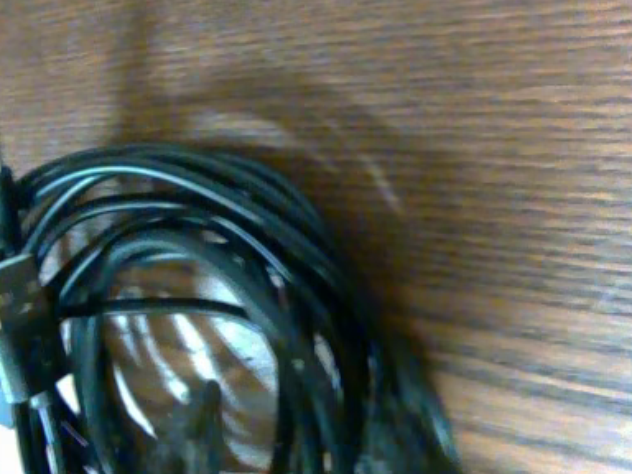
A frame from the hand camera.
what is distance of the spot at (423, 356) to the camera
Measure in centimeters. About 10.6 cm.
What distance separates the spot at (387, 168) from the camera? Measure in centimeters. Roughly 9.8 cm.
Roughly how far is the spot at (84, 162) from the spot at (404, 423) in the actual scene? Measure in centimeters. Estimated: 8.0 cm.
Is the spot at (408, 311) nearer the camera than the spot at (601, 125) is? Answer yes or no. No.
